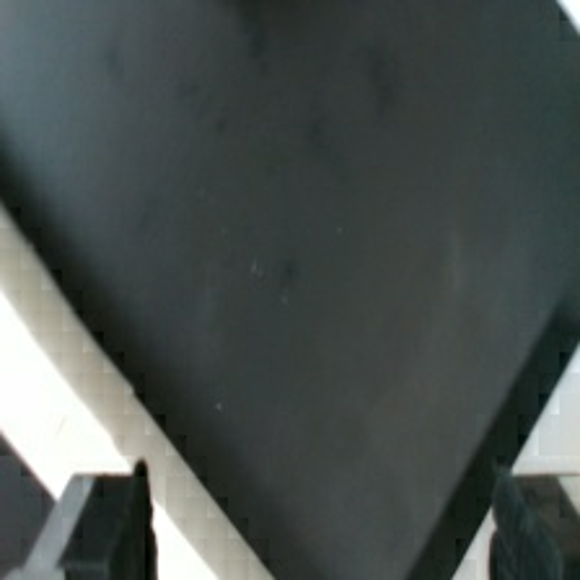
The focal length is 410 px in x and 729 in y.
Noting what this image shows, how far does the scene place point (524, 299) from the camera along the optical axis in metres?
0.194

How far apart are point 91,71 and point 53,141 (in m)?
0.021

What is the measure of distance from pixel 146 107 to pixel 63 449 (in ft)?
0.251

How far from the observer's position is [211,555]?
16.1 cm

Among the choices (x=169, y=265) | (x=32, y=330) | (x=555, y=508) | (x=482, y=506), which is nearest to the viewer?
(x=555, y=508)

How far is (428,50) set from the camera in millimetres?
174

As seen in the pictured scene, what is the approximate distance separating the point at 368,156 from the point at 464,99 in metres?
0.045

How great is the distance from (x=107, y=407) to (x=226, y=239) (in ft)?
0.190

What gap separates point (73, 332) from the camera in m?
0.159

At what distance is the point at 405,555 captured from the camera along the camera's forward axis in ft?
0.656

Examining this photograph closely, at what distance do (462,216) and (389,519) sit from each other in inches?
3.42

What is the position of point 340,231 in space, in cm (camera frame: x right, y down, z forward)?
(2.0, -1.3, 17.8)

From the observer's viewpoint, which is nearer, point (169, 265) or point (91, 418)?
point (91, 418)

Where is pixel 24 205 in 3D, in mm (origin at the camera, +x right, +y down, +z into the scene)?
(-104, -17, 159)

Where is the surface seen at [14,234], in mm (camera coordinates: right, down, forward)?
(-107, -11, 157)

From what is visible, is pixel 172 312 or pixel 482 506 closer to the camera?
pixel 172 312

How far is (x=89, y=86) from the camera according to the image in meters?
0.157

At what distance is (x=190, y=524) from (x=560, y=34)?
19.8 centimetres

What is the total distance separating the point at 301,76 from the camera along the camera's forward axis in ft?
0.550

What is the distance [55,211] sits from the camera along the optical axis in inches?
6.32

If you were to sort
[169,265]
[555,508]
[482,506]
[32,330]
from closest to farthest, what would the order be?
[555,508] → [32,330] → [169,265] → [482,506]

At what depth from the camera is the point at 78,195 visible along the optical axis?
0.528ft

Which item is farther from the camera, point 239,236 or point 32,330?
point 239,236
